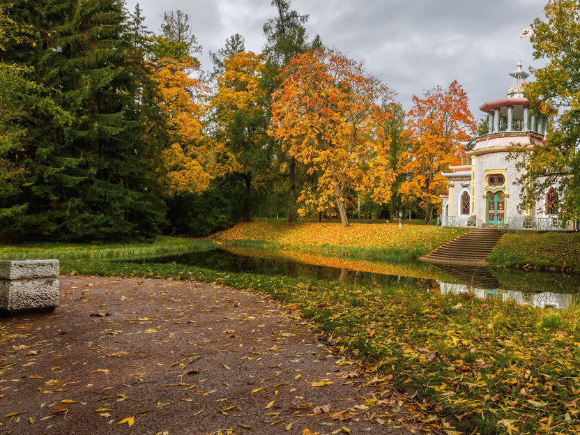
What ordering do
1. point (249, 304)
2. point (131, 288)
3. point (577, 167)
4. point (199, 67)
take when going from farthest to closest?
point (199, 67) > point (577, 167) > point (131, 288) > point (249, 304)

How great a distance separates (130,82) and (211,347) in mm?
21601

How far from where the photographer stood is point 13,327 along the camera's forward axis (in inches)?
228

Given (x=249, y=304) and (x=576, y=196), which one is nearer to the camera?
(x=249, y=304)

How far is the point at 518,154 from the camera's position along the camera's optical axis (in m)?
17.7

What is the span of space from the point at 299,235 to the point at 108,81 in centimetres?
1498

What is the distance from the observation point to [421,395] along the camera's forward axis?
11.1ft

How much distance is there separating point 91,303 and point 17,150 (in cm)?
1612

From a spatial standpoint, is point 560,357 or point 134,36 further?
point 134,36

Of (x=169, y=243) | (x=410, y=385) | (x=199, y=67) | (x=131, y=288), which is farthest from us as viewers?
(x=199, y=67)

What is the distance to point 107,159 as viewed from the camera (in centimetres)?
2262

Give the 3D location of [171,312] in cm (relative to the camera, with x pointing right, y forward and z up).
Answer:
(-184, 666, -151)

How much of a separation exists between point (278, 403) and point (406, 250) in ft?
66.9

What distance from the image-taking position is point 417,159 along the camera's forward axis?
2883cm

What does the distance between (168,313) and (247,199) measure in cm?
2905

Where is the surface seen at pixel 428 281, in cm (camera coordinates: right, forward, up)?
(475, 1335, -218)

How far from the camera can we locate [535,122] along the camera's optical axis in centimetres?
2605

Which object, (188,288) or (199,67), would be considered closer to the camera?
(188,288)

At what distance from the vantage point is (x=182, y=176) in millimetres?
27394

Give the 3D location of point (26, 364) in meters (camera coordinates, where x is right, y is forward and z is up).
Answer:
(-2.66, 4.49, -1.51)

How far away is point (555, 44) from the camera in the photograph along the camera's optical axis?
15.3m

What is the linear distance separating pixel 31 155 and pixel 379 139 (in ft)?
63.2

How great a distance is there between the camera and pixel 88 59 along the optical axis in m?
21.0
